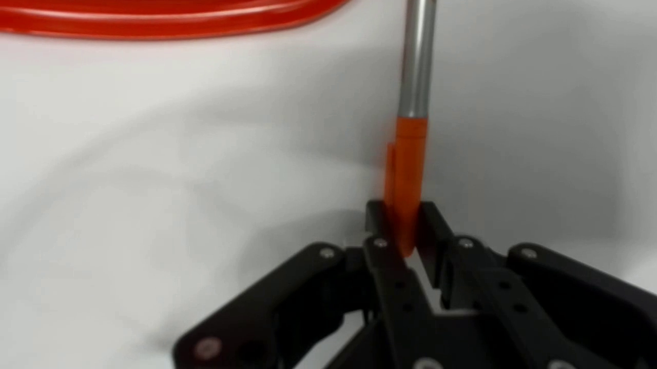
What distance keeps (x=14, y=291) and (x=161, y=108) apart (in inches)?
3.92

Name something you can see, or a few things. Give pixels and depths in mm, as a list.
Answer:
- pen [412, 148]: 149 mm

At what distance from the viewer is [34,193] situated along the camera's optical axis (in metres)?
0.14

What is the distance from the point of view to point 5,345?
0.16m

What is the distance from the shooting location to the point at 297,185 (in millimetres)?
160

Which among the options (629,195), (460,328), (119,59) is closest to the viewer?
(460,328)

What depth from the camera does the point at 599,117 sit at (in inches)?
6.76

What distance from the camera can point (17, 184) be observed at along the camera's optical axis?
0.14 meters

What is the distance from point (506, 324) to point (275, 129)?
0.11 metres

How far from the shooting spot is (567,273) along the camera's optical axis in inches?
4.29

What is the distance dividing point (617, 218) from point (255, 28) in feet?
0.64

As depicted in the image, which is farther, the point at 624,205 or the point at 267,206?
the point at 624,205

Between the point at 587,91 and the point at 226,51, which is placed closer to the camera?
the point at 226,51

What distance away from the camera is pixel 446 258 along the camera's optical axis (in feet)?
0.41

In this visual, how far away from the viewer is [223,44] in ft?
0.45

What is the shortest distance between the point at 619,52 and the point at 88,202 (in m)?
0.23

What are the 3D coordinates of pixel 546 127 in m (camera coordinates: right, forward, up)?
(0.096, 0.169, 0.026)

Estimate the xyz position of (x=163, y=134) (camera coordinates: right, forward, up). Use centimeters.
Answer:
(-6.5, 14.5, 2.0)
